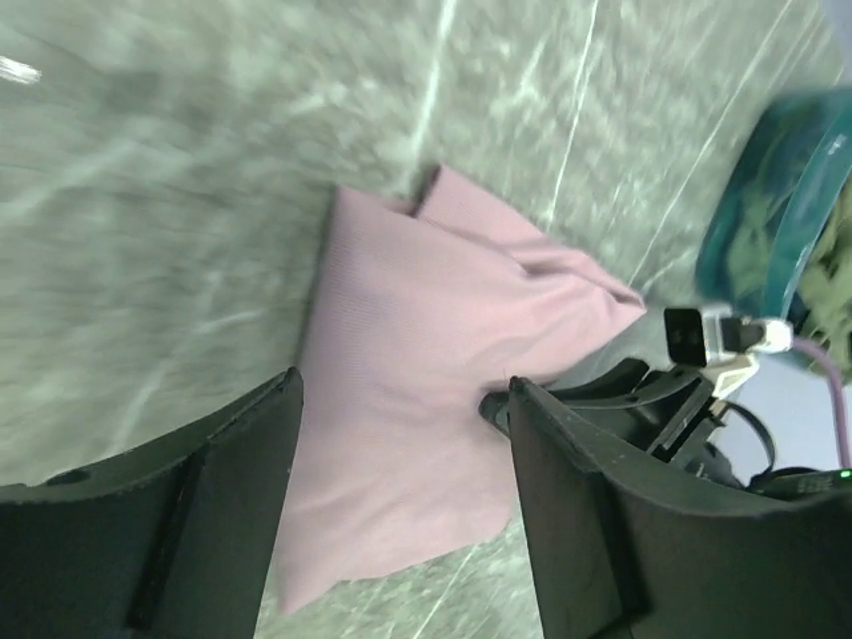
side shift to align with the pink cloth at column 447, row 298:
right 1.7 centimetres
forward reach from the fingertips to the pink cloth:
9.4 centimetres
